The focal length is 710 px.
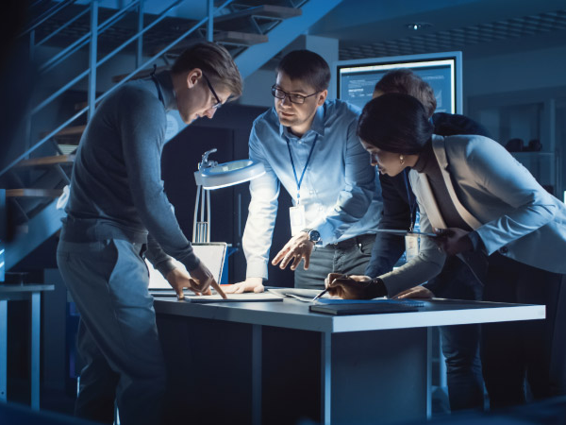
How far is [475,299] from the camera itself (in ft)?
7.51

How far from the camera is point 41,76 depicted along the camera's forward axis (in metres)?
1.11

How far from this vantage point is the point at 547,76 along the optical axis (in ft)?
25.0

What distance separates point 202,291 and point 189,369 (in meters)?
0.28

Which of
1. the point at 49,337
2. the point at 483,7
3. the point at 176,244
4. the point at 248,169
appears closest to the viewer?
the point at 176,244

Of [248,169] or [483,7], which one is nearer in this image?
[248,169]

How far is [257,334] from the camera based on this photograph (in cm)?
179

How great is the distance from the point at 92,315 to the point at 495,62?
277 inches

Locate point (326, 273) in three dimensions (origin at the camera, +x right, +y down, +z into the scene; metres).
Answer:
(0.16, 0.22, 2.60)

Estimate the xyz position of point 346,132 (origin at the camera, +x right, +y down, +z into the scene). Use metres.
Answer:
(0.23, -0.29, 2.60)

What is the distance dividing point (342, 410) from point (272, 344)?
24 centimetres

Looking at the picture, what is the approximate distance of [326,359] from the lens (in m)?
1.59

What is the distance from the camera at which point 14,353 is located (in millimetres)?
4944

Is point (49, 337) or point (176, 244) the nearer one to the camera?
point (176, 244)

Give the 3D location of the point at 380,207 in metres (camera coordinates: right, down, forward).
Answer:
(0.35, -0.02, 2.59)

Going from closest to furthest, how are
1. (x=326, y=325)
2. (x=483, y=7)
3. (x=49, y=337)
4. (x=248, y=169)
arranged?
(x=326, y=325) → (x=248, y=169) → (x=49, y=337) → (x=483, y=7)

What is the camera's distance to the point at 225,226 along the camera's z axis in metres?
6.20

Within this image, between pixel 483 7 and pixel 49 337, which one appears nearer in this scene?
pixel 49 337

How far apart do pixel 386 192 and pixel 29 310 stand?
228cm

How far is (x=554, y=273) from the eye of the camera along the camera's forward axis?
1.85 meters

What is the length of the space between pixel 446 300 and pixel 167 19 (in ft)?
13.2

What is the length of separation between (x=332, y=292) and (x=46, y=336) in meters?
3.22

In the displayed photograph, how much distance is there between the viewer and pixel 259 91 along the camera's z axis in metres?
8.02
